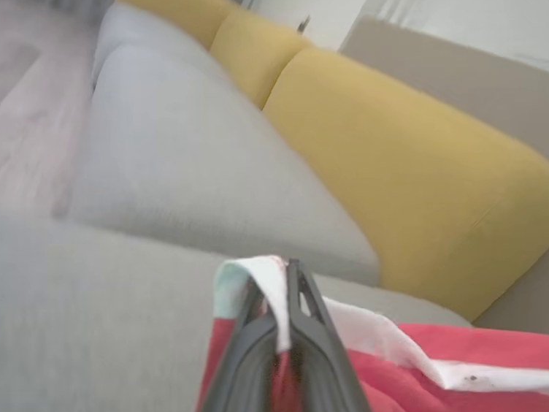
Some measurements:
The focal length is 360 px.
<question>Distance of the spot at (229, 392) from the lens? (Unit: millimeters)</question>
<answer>About 62 millimeters</answer>
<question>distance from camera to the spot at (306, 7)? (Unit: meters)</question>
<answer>About 2.240 meters</answer>
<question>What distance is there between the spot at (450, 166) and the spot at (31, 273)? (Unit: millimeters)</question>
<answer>About 743 millimeters</answer>
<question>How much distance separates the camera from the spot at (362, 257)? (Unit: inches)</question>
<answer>About 28.2 inches</answer>
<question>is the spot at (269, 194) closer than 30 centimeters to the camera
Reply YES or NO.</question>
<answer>NO</answer>
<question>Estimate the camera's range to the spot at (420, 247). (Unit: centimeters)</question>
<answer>About 74.4 centimeters</answer>
